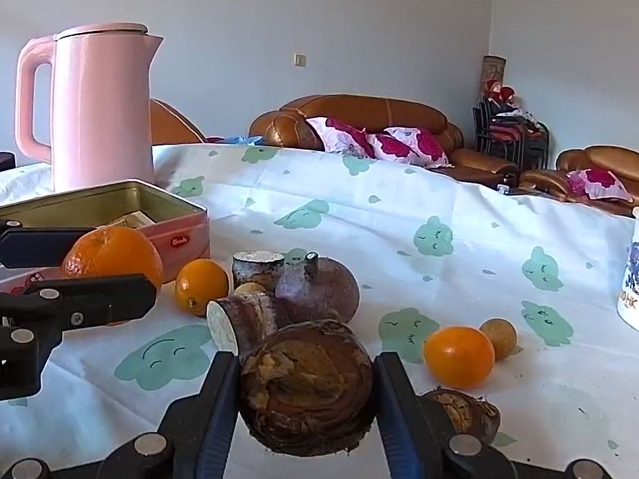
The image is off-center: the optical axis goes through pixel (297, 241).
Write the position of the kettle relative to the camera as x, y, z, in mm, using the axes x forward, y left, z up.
(446, 238, 133)
